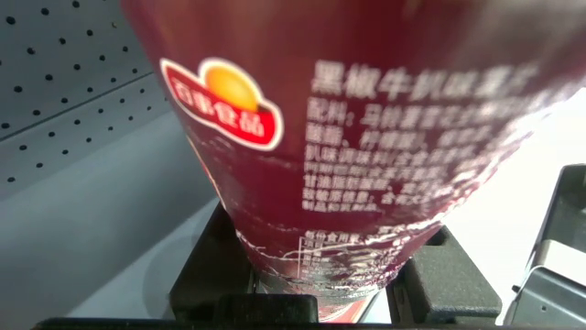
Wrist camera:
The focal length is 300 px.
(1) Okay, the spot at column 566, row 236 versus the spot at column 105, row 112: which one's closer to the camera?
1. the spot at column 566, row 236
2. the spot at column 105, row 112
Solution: 2.
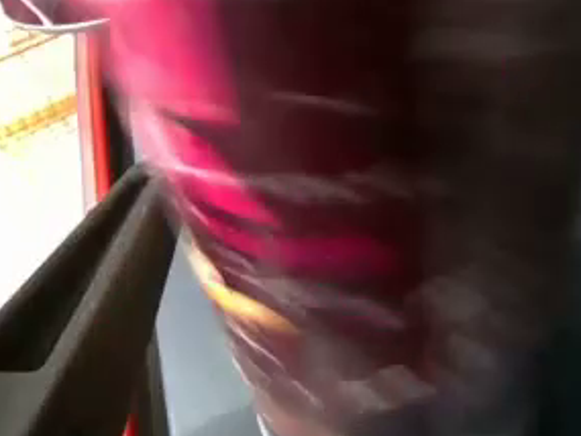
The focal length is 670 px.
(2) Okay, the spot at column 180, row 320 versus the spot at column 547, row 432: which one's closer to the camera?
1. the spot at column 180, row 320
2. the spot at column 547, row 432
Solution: 2.
